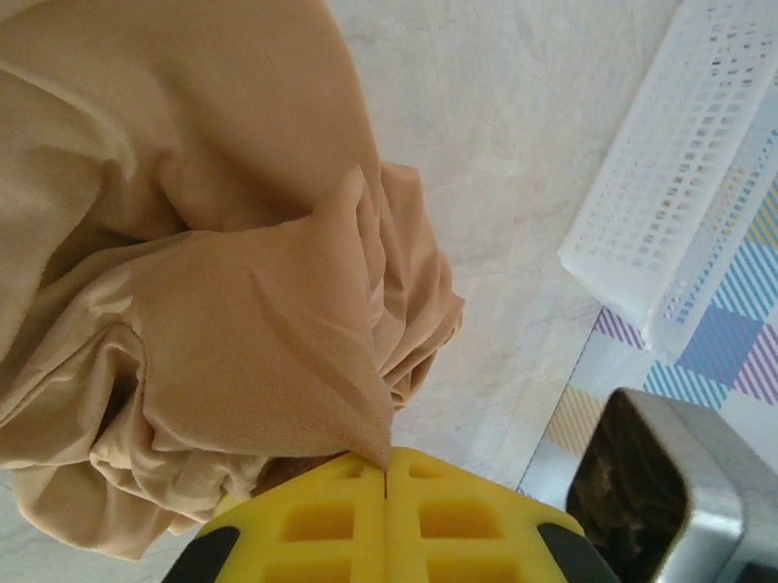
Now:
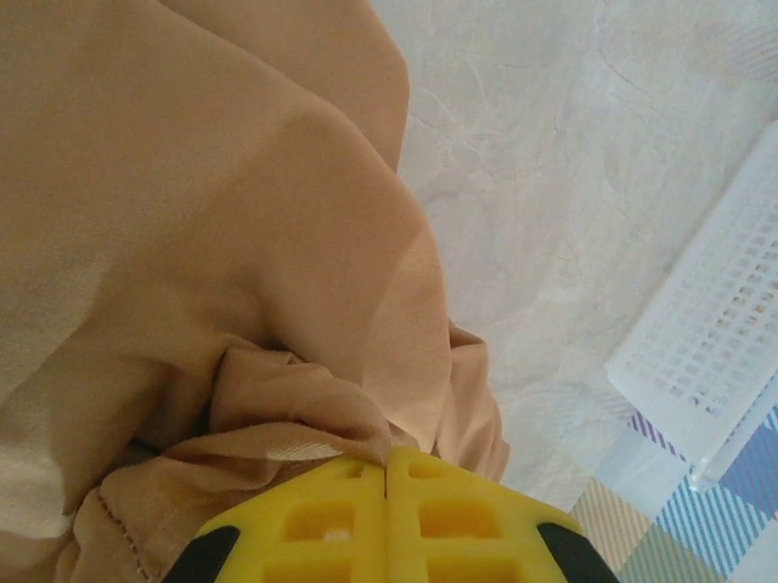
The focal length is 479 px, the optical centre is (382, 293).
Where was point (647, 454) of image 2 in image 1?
[617, 353]
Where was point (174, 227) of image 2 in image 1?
out of view
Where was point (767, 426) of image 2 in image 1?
[718, 305]
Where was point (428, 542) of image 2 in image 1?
on the gripper
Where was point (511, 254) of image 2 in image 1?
[439, 112]
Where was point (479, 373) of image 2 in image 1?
[415, 198]
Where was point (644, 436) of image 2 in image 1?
[612, 338]
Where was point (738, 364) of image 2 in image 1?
[671, 220]
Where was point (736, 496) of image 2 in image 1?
[698, 375]
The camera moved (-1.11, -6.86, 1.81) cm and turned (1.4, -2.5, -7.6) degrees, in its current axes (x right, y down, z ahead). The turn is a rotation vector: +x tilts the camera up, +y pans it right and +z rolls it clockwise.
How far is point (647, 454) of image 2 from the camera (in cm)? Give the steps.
In image 1: (617, 353)
Lens distortion: small
Corrected for the turn = (617, 353) rotated by (-1.4, 2.5, 7.6) degrees = (633, 399)
Parallax in y = 399 − 454 = -55 px
Pixels from centre = 399 − 293 = 106 px
Depth = (focal length × move down − pixels from centre × move ahead) / parallax = (479 × (-6.86) − 106 × 1.81) / (-55) = (-3285.94 − 191.86) / (-55) = -3477.8 / (-55) = 63.2 cm
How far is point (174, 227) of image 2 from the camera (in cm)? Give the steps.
In image 1: out of view, so can't triangulate
Depth ≈ 10.0 cm
